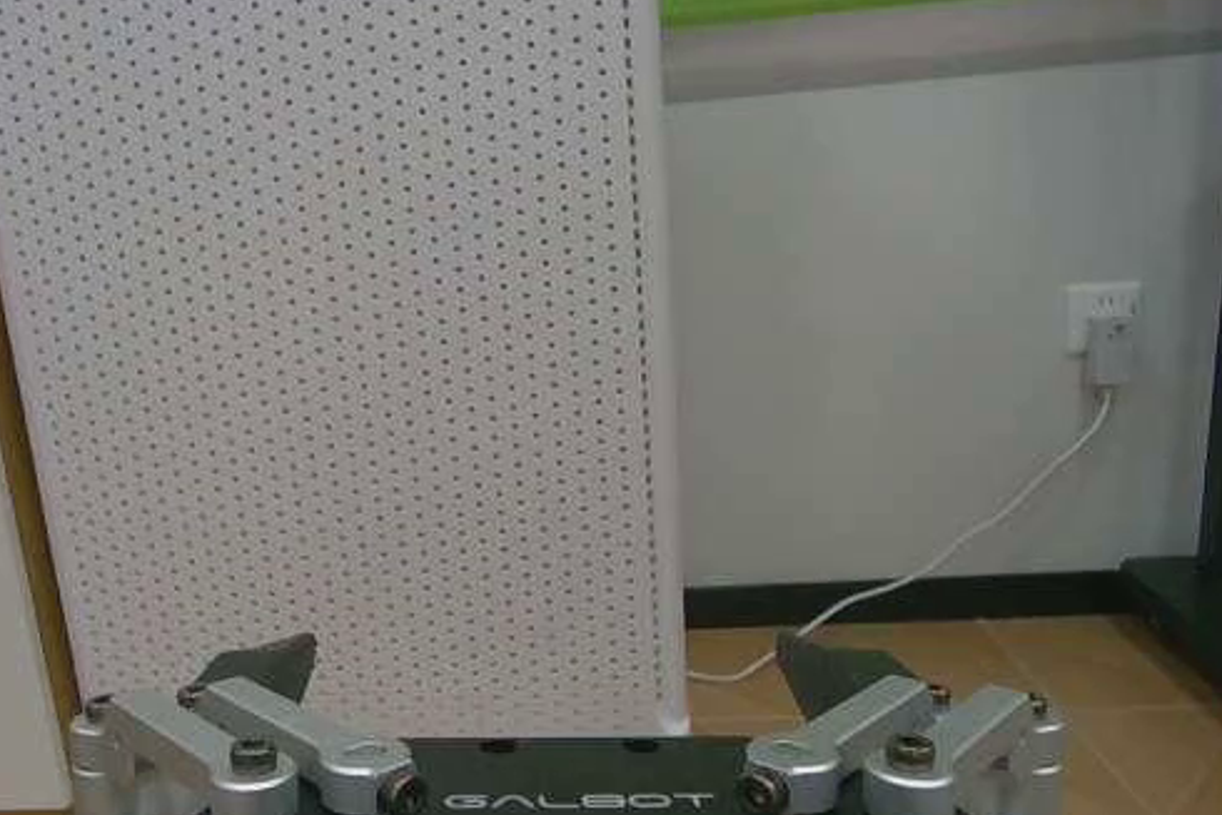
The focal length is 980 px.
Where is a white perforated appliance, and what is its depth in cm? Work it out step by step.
Pixel: (322, 265)
Edges: (2, 287), (665, 256)
Size in pixels = √((665 - 2)² + (287 - 256)²) = 664 px
True size ≈ 53.5 cm
Depth = focal length · true size / size in pixels = 980 · 53.5 / 664 = 79.0 cm
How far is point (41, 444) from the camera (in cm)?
83.0
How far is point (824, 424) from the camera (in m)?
1.259
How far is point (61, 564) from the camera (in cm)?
85.6
